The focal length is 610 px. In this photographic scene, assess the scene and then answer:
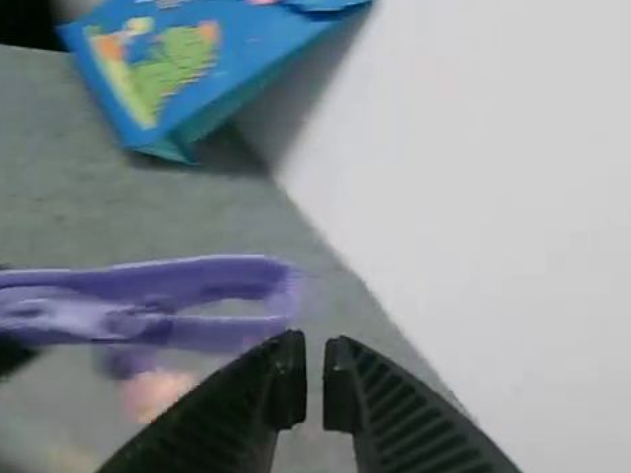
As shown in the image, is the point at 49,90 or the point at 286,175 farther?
the point at 286,175

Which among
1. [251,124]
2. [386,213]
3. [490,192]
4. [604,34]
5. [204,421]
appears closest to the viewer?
[204,421]

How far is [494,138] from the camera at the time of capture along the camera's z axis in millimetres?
500

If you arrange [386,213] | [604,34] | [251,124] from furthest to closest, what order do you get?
[251,124]
[386,213]
[604,34]

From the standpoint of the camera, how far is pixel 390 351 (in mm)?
516

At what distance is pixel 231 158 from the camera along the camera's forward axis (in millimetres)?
621

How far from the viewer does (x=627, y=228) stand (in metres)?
0.431

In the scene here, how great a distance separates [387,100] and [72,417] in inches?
14.82

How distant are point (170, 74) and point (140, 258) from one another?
0.653 ft

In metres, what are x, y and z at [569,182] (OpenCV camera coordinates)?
(0.197, -0.042, 0.458)

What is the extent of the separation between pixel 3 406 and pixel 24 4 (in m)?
0.530

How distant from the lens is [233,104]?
0.571 m

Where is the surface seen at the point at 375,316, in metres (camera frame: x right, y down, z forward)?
(0.054, 0.071, 0.542)

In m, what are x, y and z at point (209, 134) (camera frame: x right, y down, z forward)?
(-0.108, -0.106, 0.637)

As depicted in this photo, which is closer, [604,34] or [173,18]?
[604,34]

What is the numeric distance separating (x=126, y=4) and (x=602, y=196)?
1.604ft

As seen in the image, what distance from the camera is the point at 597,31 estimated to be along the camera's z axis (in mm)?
436

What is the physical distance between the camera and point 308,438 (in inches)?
16.40

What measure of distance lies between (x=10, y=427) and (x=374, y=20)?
44.5 cm

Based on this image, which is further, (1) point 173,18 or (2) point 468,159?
(1) point 173,18

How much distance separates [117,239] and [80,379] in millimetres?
127

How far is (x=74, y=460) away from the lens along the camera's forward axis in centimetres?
34.0

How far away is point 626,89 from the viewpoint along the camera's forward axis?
1.394ft
